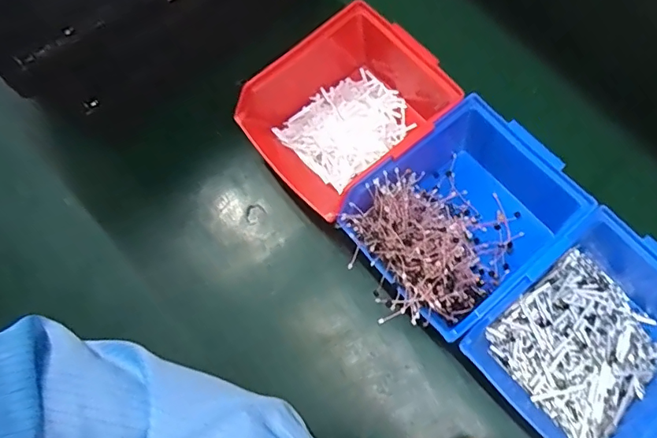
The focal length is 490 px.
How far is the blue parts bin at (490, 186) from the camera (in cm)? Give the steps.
Opposite edges: (531, 135), (386, 282)
True size ≈ 15.1 cm
Apparent size = sqrt((531 - 386)^2 + (282 - 135)^2) = 206 px
Distance from the camera = focal length * true size / apparent size = 490 * 15.1 / 206 = 35.9 cm
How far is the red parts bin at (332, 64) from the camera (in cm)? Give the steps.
Opposite edges: (272, 169), (413, 37)
True size ≈ 15.6 cm
Apparent size = sqrt((413 - 272)^2 + (169 - 37)^2) = 193 px
Distance from the camera = focal length * true size / apparent size = 490 * 15.6 / 193 = 39.6 cm
